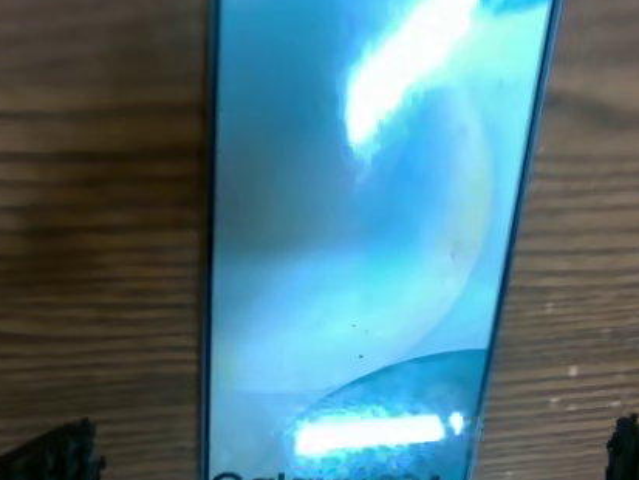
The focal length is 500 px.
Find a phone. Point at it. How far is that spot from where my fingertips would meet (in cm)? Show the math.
Where the fingertips would meet: at (332, 453), depth ≈ 9.5 cm
Phone: at (375, 96), depth ≈ 11.4 cm
Forward = object depth - fingertip depth = 11.4 - 9.5 = 1.9 cm
Right of the fingertips ≈ 1.0 cm
Down from the fingertips ≈ -7.4 cm
Total distance = √(forward² + right² + down²) = √(1.9² + 1.0² + (-7.4)²) = 7.7 cm
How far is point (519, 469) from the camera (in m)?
0.157
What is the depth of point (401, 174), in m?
0.120
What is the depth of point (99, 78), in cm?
11.3
